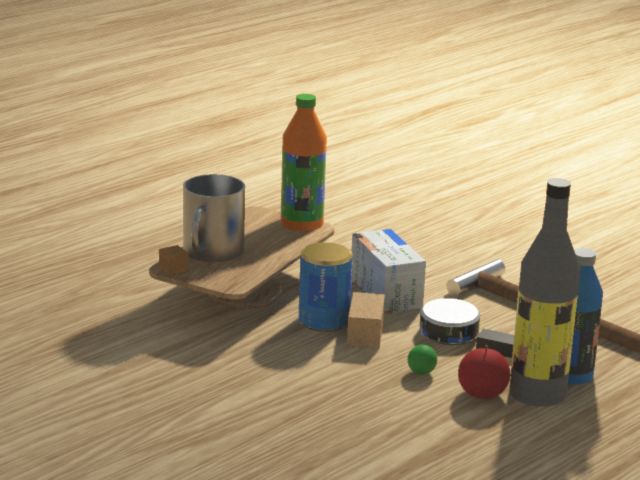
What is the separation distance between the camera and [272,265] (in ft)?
7.479

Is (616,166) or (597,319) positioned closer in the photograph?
(597,319)

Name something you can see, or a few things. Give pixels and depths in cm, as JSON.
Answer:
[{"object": "mug", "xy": [213, 217], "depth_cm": 225.5}, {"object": "bottle", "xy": [546, 307], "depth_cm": 202.0}]

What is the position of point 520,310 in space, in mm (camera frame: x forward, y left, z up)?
(2048, -259, -91)

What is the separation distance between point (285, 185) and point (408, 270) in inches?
9.28

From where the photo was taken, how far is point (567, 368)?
6.805 ft

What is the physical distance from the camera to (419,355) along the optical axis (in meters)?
2.124

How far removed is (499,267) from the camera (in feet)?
7.963

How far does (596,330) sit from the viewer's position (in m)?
2.114

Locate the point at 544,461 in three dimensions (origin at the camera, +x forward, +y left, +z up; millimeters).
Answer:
(1951, -276, -273)

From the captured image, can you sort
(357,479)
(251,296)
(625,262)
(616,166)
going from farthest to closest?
1. (616,166)
2. (625,262)
3. (251,296)
4. (357,479)

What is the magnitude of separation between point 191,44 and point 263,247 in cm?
128.3

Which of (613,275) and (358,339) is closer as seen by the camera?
(358,339)

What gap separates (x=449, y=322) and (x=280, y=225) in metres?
0.341

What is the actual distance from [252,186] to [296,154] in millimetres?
415

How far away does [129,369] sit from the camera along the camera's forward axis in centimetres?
213.2

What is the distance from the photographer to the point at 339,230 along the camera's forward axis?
259.0cm

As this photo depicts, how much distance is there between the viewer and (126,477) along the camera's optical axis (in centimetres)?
188.6
